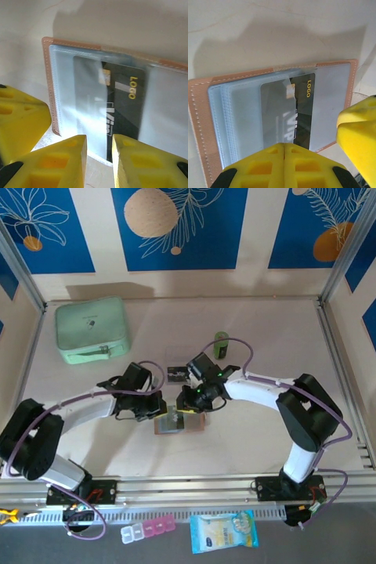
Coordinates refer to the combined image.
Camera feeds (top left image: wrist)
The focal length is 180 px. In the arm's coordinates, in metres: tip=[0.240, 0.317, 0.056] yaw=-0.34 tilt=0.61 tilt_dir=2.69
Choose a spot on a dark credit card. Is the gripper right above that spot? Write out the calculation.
Dark credit card: at (127, 107)
Spot straight below the gripper: (127, 115)
Error right in the image ≈ 0.000 m
Error up in the image ≈ 0.006 m
Image right, in the arm's axes = (cos(yaw), sin(yaw)) = (cos(-0.34), sin(-0.34)) = (0.943, -0.333)
Image up, in the arm's axes = (-sin(yaw), cos(yaw)) = (0.333, 0.943)
Move = error right × image right + error up × image up = 0.000 × (0.943, -0.333) + 0.006 × (0.333, 0.943) = (0.002, 0.006) m
New position = tip + move = (0.240, 0.317) + (0.002, 0.006) = (0.242, 0.323) m
Distance to move = √(0.002² + 0.006²) = 0.006 m
Lined up (within 0.02 m)? 0.006 < 0.02, so yes
